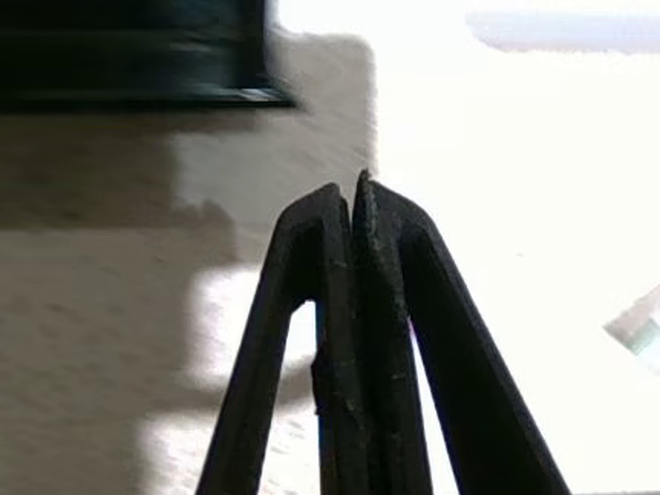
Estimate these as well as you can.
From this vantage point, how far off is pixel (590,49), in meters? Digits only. 0.249
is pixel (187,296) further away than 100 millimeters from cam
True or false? true
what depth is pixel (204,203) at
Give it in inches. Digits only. 9.7
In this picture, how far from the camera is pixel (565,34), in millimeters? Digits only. 247
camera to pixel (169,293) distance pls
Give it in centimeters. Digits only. 25.4
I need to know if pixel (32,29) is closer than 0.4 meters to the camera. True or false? true
